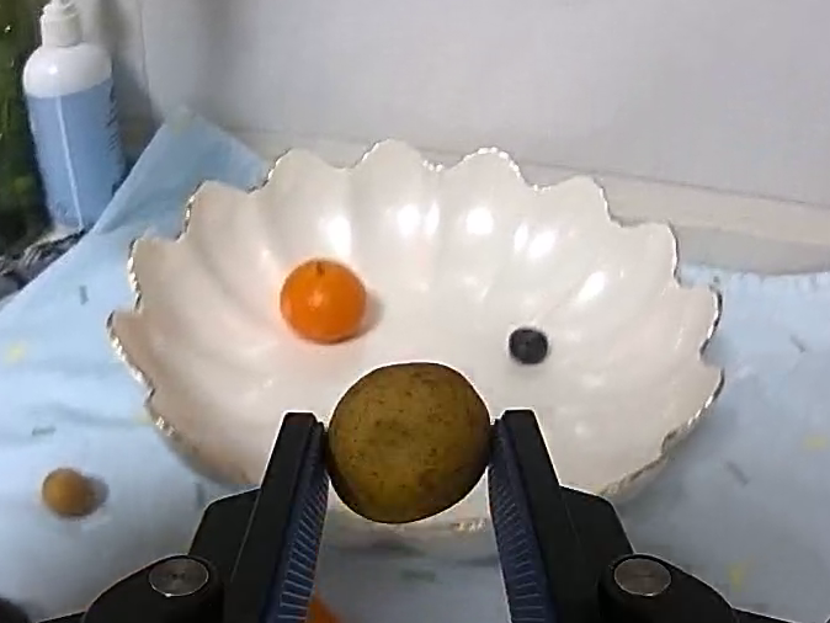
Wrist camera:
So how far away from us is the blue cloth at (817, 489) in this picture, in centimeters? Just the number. 32.3
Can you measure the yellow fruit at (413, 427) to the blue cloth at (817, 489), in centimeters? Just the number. 31.0
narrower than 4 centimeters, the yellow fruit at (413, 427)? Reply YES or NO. YES
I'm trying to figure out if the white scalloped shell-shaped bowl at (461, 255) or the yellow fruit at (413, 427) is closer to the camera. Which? yellow fruit
